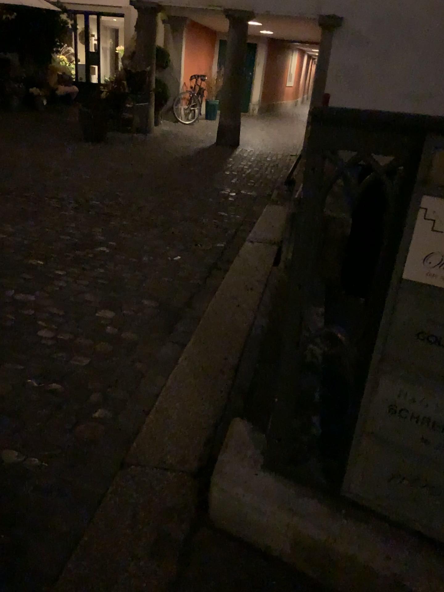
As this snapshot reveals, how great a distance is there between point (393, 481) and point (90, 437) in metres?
1.15

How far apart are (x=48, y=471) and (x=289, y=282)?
3.62ft

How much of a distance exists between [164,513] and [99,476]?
0.32m

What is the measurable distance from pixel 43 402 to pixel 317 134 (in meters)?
1.57

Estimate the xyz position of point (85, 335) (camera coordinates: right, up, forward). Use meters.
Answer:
(-0.71, -0.24, 2.56)

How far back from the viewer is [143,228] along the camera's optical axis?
4340mm

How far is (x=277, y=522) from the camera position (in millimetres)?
1343

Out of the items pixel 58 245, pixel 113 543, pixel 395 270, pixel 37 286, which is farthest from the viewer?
pixel 58 245

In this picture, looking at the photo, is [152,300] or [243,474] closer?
[243,474]

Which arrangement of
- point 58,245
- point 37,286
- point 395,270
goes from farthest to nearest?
point 58,245 > point 37,286 > point 395,270

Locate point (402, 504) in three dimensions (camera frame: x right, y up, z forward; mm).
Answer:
(450, -533, 1219)

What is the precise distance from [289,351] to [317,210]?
38cm

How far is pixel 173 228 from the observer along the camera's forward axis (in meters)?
4.47

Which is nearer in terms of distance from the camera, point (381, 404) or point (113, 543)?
point (381, 404)

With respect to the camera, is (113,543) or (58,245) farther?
(58,245)

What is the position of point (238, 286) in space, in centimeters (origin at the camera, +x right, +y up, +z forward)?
(11, 2, 323)

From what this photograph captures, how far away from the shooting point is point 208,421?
76.7 inches

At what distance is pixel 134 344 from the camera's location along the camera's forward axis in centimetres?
253

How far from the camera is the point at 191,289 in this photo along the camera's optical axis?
3307 mm

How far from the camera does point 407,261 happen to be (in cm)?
103

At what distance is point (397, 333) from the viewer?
43.3 inches

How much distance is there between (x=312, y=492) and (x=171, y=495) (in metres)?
0.48

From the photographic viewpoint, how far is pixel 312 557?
1326 mm
